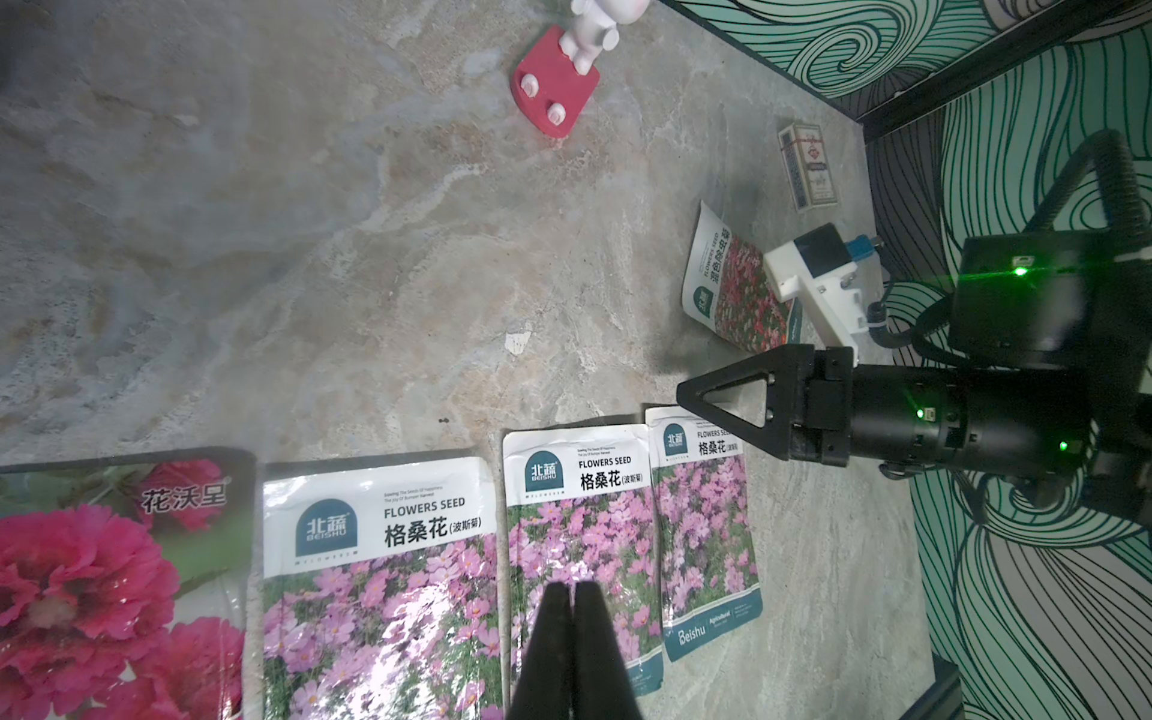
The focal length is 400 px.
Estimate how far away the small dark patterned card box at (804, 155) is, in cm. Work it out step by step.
Real span ~ 9.0 cm
Edges: (797, 123), (817, 207)
Span in pixels = sqrt((817 - 797)**2 + (207 - 123)**2) = 86 px
Depth = focal length * real span / span in pixels = 400 * 9.0 / 86 = 41.9 cm
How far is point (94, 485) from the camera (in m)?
0.16
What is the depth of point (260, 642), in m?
0.18
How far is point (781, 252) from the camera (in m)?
0.28
